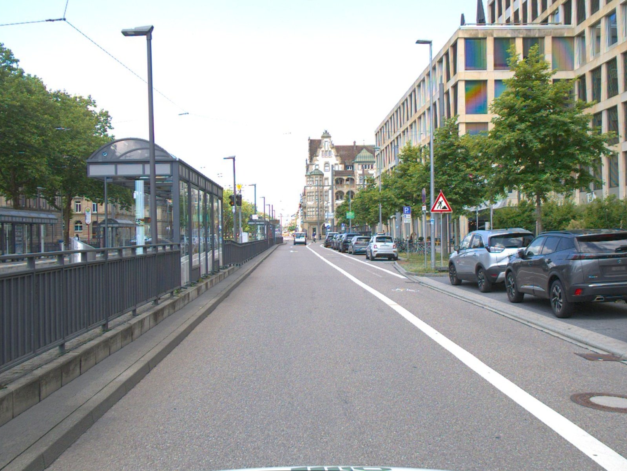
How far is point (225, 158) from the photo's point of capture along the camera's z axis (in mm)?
28007

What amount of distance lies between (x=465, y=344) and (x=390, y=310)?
389 centimetres

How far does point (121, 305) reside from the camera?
8.12 meters

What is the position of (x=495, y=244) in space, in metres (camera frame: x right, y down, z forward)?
(4.77, 0.23, 16.65)

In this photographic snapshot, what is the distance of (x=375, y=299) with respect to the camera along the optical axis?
15.3 m

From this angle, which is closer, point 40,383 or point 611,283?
point 40,383

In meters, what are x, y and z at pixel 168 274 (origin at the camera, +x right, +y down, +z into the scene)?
(-2.61, 0.66, 11.36)

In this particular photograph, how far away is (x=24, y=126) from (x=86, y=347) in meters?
44.7

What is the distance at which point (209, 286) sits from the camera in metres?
15.8

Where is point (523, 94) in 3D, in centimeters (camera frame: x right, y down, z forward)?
(794, -510, 2400)

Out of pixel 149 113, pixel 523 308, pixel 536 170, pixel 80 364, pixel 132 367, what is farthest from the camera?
pixel 536 170

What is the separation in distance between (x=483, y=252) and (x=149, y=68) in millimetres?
10103

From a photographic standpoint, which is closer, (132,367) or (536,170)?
(132,367)

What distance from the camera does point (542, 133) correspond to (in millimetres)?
22704

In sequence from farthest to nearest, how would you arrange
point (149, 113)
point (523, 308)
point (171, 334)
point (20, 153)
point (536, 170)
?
point (20, 153) > point (536, 170) > point (523, 308) > point (149, 113) > point (171, 334)

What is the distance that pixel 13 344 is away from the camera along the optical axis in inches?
191

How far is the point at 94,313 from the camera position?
7057 millimetres

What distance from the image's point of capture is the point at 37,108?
48.2m

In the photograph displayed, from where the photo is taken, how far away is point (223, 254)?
69.1ft

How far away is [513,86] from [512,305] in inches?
507

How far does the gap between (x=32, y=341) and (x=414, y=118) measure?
76530 millimetres

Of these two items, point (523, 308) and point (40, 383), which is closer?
point (40, 383)

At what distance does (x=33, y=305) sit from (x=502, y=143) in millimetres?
20010
